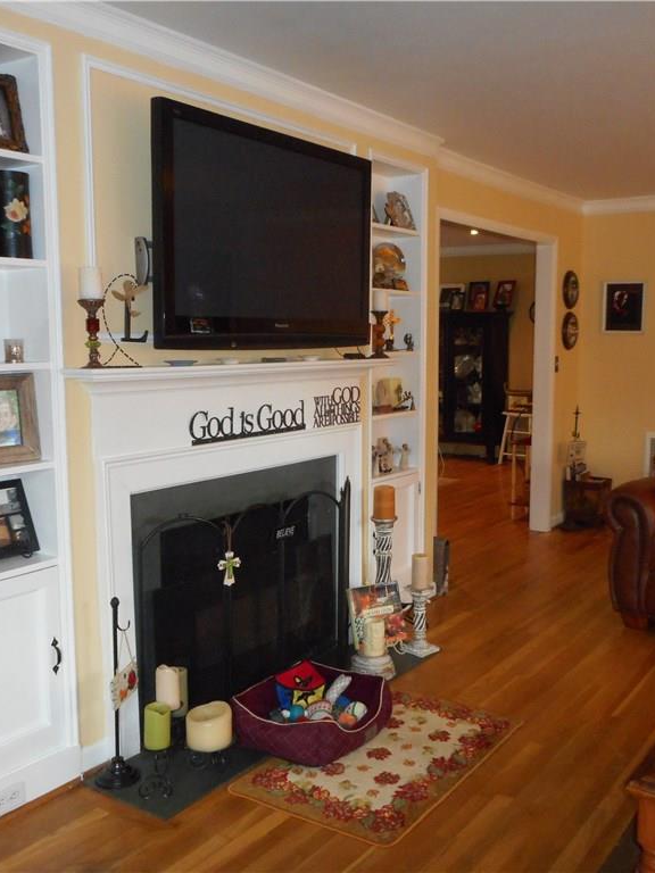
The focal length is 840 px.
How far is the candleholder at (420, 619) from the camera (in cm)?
386.8
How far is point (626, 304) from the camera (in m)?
6.351
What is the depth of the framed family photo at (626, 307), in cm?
636.3
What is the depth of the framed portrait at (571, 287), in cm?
632.8
